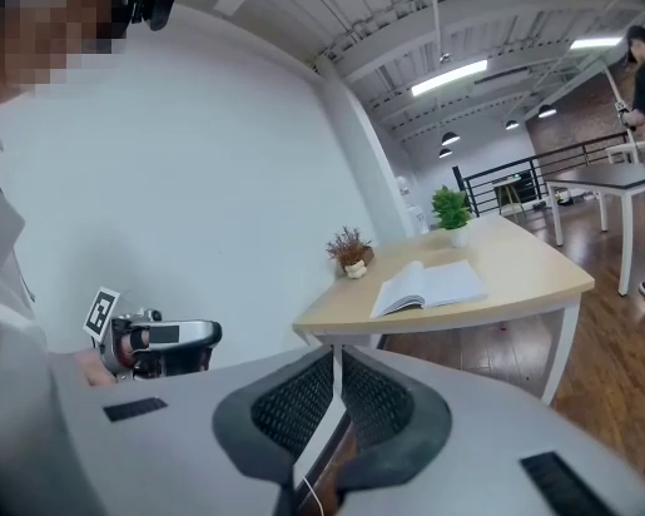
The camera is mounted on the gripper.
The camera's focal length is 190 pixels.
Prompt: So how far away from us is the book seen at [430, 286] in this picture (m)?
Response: Somewhere near 0.565 m.

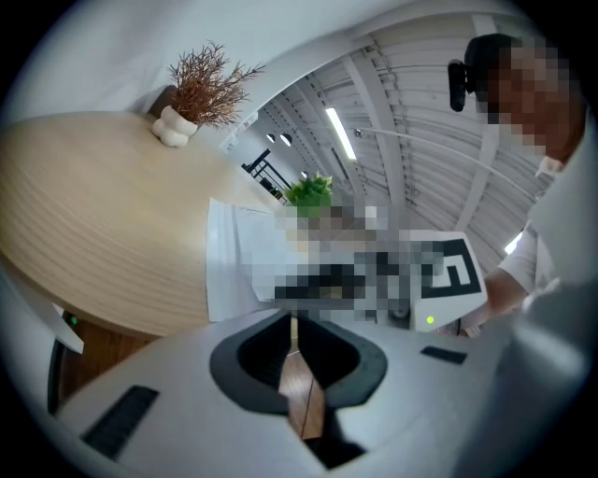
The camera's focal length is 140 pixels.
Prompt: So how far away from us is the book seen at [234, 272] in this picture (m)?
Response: Somewhere near 0.186 m.

